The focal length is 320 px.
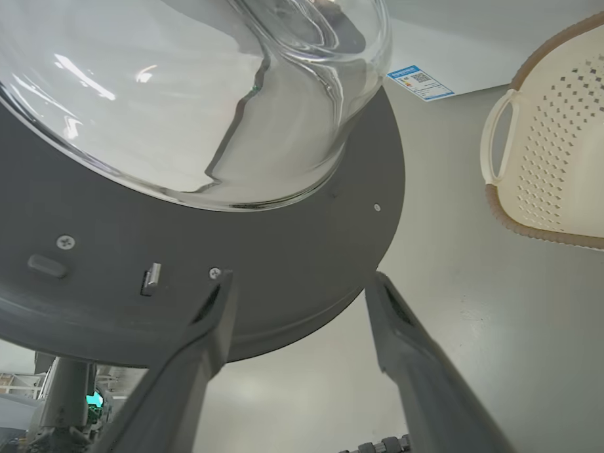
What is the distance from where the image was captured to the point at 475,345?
1.643 feet

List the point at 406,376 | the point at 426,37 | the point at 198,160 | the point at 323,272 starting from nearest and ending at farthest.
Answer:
the point at 406,376 < the point at 198,160 < the point at 323,272 < the point at 426,37

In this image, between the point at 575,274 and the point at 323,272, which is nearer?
the point at 323,272

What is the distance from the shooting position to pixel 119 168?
0.590ft

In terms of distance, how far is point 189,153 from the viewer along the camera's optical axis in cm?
18.5

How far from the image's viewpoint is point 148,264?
0.17 metres

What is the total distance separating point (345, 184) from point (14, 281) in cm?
21.6

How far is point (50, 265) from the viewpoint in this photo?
5.82 inches

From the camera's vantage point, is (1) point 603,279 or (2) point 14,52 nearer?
(2) point 14,52

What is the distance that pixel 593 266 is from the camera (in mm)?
404

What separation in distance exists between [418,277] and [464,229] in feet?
0.43

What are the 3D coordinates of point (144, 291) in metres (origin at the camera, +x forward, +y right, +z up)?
(0.164, -0.083, -0.034)

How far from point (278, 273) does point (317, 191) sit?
7.3 centimetres

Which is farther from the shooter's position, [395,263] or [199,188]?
[395,263]

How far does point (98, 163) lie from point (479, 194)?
598 millimetres

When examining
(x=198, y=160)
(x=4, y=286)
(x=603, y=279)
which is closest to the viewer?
(x=4, y=286)

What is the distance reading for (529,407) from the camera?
0.41 meters

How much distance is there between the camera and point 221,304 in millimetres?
88

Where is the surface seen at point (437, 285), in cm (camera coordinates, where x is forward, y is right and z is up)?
(60.0, 25.5, -11.2)

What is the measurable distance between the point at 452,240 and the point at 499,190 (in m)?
0.29

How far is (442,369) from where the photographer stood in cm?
6.8

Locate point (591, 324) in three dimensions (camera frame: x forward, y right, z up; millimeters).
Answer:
(385, 357, -121)

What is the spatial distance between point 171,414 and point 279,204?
173mm
